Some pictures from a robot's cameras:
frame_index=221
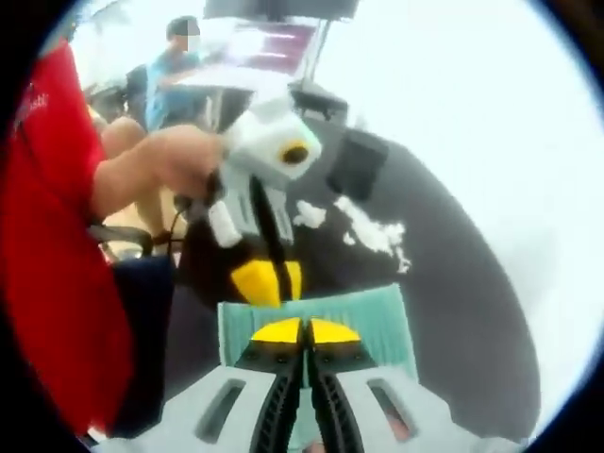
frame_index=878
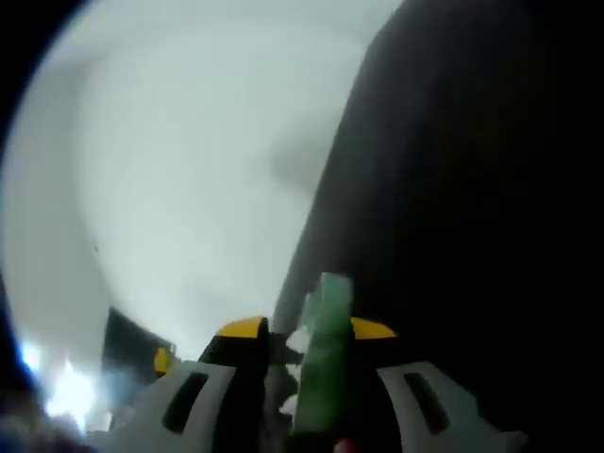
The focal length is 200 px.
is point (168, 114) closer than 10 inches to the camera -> no
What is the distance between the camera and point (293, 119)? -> 22.8 inches
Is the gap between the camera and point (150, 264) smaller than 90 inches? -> yes
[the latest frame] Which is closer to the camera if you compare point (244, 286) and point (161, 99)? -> point (161, 99)
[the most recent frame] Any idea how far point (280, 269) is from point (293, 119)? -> 25.3 inches
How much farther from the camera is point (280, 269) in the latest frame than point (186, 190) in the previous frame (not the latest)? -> 28.7 inches
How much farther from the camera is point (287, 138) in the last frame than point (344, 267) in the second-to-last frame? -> 14.9 inches
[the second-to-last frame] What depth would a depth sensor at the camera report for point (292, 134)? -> 5.8 inches
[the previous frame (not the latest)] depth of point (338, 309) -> 5.2 inches
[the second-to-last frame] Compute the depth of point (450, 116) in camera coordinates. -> 19.7 inches
